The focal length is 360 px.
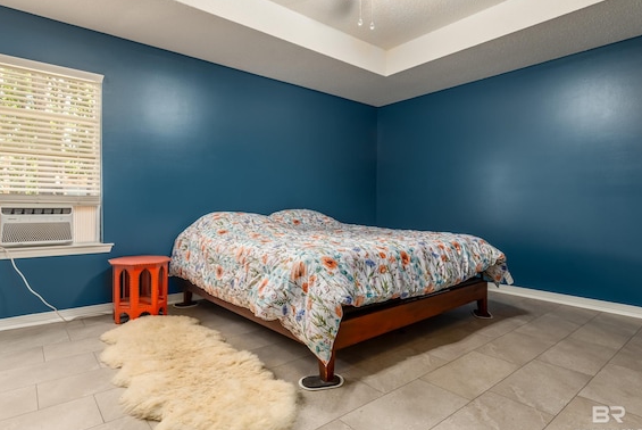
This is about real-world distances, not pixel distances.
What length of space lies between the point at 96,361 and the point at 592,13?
167 inches

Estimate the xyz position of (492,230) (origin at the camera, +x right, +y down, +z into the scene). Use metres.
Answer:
(1.95, 0.17, 4.20)

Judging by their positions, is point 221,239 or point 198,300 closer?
point 221,239

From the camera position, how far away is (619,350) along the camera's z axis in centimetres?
245

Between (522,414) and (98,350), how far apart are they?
7.88 feet

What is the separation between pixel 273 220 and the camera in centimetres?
375

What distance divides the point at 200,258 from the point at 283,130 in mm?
1967

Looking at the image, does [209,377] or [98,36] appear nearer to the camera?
[209,377]

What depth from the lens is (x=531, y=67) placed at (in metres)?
3.85

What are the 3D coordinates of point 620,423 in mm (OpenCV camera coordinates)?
(1317, 918, 1654)

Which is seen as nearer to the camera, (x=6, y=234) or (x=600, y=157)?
(x=6, y=234)

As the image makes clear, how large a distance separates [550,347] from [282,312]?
1849 mm

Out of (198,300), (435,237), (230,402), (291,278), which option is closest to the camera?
(230,402)

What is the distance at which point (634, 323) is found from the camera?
3.03 metres

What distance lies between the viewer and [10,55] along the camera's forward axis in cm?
259

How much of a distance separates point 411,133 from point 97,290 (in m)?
4.09

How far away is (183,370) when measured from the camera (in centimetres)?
194

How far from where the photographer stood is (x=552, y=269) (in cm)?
375

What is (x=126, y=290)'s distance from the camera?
10.1ft

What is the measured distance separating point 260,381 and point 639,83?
12.9ft

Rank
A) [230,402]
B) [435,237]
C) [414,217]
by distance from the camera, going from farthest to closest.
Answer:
[414,217], [435,237], [230,402]

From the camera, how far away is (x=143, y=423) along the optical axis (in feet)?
4.97

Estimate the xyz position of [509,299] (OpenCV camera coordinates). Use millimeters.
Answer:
(1904, 858, 3747)
